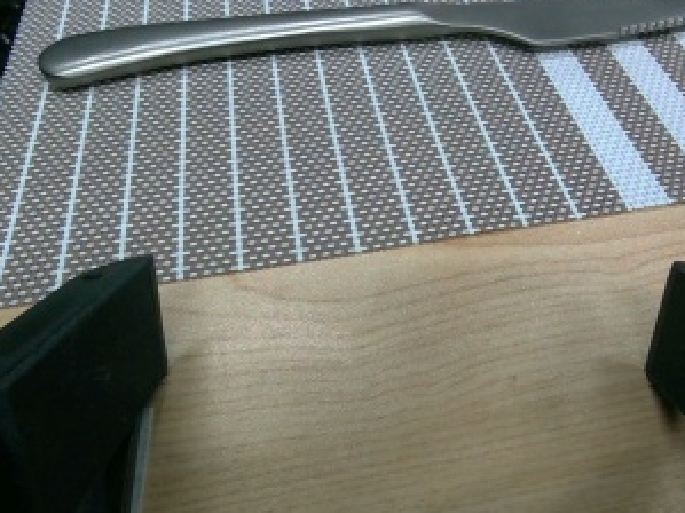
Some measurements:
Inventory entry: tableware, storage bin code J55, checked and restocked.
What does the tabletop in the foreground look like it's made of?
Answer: It seems to be made of light-coloured wood.
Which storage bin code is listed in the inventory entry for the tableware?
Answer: The storage bin code listed is J55.
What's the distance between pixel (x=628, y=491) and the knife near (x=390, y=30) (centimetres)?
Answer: Measured in 3D, the distance from pixel (x=628, y=491) to the knife near (x=390, y=30) is 13 centimeters.
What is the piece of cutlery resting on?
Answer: A striped woven placemat
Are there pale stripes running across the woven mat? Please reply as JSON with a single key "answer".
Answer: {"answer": "yes"}
